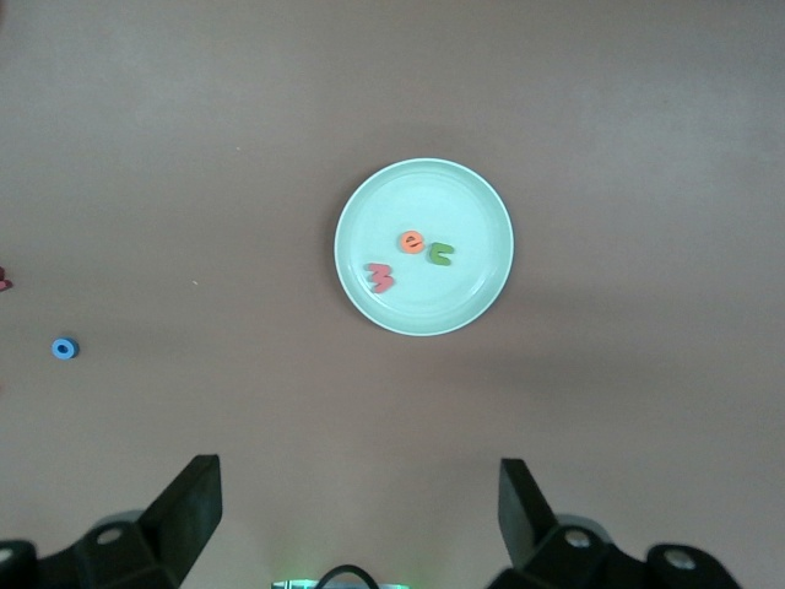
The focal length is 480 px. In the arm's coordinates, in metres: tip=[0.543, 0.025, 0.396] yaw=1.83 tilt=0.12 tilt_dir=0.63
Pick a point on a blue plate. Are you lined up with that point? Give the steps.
Blue plate: at (443, 288)
Where the gripper would land: (367, 270)
Error right in the picture ≈ 0.088 m
Error up in the picture ≈ -0.023 m
Picture right, in the arm's axes = (cos(yaw), sin(yaw)) = (cos(1.83), sin(1.83)) = (-0.256, 0.967)
Picture up, in the arm's axes = (-sin(yaw), cos(yaw)) = (-0.967, -0.256)
Move = error right × picture right + error up × picture up = 0.088 × (-0.256, 0.967) + (-0.023) × (-0.967, -0.256) = (0.000, 0.091) m
New position = tip + move = (0.543, 0.025) + (0.000, 0.091) = (0.543, 0.116) m
Length of the move = √(0.000² + 0.091²) = 0.091 m
Lined up (within 0.02 m)? 0.091 ≥ 0.02, so no
